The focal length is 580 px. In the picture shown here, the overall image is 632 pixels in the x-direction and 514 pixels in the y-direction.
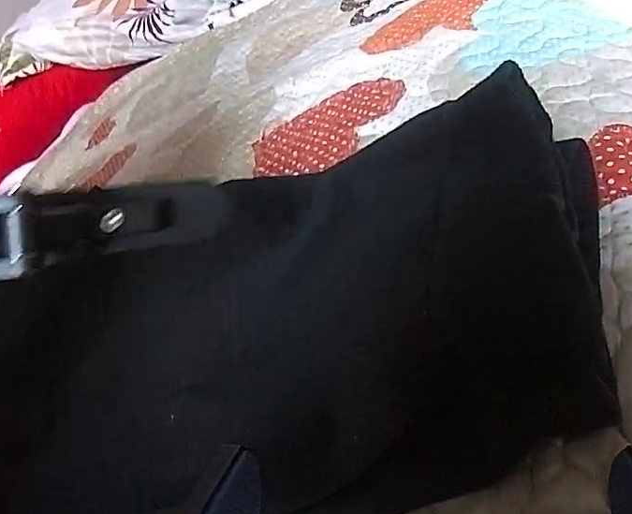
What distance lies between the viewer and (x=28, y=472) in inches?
8.69

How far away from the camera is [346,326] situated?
0.173 metres

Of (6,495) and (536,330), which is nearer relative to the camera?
(536,330)

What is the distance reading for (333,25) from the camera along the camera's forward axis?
440 mm

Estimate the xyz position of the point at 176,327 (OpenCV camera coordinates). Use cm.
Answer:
(-5.6, 2.7, 22.3)

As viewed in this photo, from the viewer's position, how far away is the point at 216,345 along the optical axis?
204mm

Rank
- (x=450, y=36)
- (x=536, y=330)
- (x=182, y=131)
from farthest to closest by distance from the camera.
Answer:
1. (x=182, y=131)
2. (x=450, y=36)
3. (x=536, y=330)

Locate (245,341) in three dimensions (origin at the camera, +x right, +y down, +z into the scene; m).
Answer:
(-0.024, 0.028, 0.196)

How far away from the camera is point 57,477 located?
0.679ft

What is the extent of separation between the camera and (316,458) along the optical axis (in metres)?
0.148

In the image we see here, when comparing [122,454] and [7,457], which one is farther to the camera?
[7,457]

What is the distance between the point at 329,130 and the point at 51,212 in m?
0.170

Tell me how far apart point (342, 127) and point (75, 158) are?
1.495ft

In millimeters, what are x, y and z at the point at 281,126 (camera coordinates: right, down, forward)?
(-22, -76, 333)

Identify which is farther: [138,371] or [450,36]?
[450,36]

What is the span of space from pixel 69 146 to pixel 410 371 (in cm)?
65.1

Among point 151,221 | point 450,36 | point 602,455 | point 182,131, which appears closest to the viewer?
point 602,455

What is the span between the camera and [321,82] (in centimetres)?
34.3

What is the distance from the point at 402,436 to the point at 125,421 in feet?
0.386

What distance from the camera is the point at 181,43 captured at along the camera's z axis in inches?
30.53

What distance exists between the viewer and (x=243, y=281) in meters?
0.215

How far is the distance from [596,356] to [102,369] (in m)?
0.198
